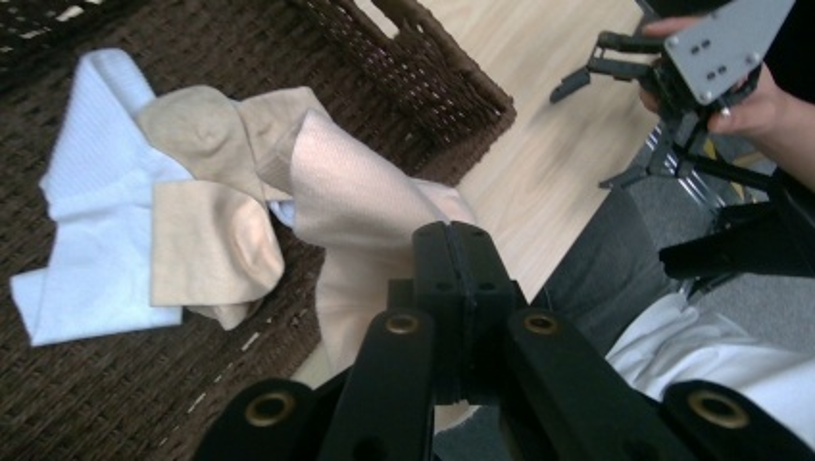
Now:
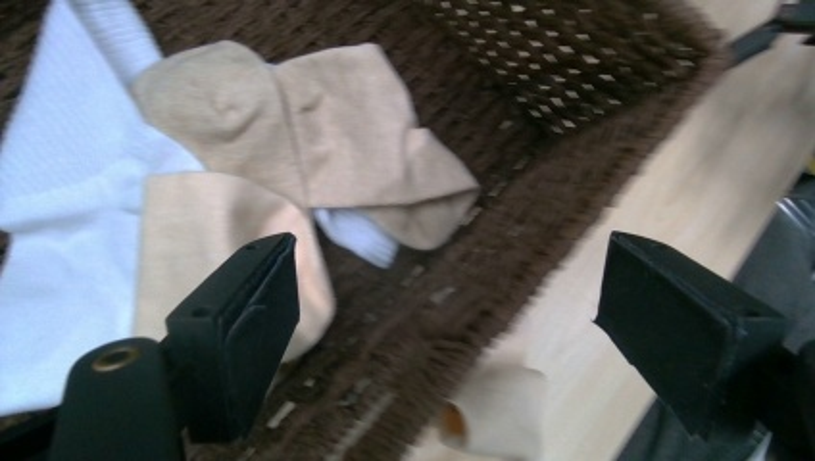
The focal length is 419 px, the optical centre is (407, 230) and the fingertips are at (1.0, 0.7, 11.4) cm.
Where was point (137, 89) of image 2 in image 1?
[141, 121]
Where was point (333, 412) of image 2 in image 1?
[285, 328]
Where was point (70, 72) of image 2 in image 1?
[96, 112]
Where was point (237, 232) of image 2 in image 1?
[219, 219]
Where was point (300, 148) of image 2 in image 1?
[258, 160]
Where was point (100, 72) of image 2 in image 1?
[116, 111]
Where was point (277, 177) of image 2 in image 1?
[242, 180]
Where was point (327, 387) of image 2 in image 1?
[281, 317]
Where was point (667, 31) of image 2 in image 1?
[483, 95]
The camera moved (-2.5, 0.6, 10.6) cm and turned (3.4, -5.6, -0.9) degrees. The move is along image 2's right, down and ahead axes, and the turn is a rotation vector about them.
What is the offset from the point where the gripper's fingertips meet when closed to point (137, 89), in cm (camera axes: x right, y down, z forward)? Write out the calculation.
Match in image 1: (141, 121)
Lens distortion: small
Without the rotation = (141, 121) rotated by (-3.4, 5.6, 0.9) degrees = (200, 149)
Parallax in x = 200 - 137 = 63 px
Pixels from centre = 200 - 407 = -207 px
Depth = (focal length · move right - pixels from centre · move ahead) / parallax = (419 · (-2.5) - (-207) · 10.6) / 63 = (-1047.5 - (-2194.2)) / 63 = 1146.7 / 63 = 18.2 cm
Right of the camera ≈ -11.9 cm
Down from the camera ≈ -6.2 cm
From the fingertips = (right, down, depth) - fingertips = (-11.9, -6.2, 18.2) - (1.0, 0.7, 11.4) = (-12.9, -6.9, 6.8) cm
Between the fingers? no
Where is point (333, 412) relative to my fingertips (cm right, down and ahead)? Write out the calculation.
Match in image 1: (285, 328)
Lens distortion: small
Without the rotation = (285, 328) rotated by (-3.4, 5.6, 0.9) degrees = (325, 350)
Parallax in y = 350 - 412 = -62 px
Pixels from centre = 350 - 230 = 120 px
Depth = (focal length · move down - pixels from centre · move ahead) / parallax = (419 · 0.6 - 120 · 10.6) / (-62) = (251.4 - 1272) / (-62) = -1020.6 / (-62) = 16.5 cm
Right of the camera = (x - centre x) · depth / focal length = (333 - 407) · 16.5 / 419 = -2.9 cm
Down from the camera = (y - centre y) · depth / focal length = (412 - 230) · 16.5 / 419 = 7.2 cm
From the fingertips = (right, down, depth) - fingertips = (-2.9, 7.2, 16.5) - (1.0, 0.7, 11.4) = (-3.9, 6.5, 5.1) cm
Between the fingers? no
